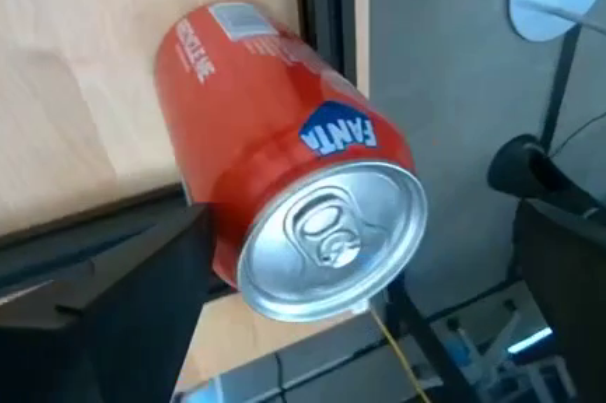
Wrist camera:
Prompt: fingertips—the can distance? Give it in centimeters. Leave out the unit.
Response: 2.4

